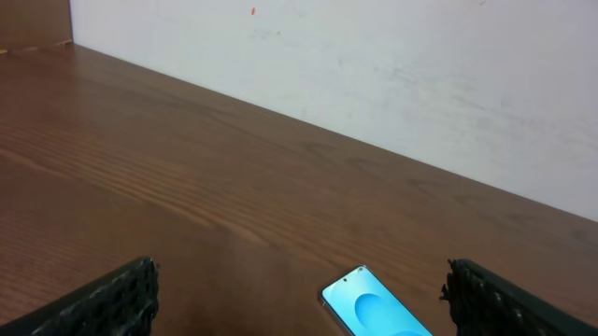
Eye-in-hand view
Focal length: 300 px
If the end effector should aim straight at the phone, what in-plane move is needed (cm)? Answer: right 6.4 cm, down 17.0 cm
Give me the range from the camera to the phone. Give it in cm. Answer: 27.9 cm
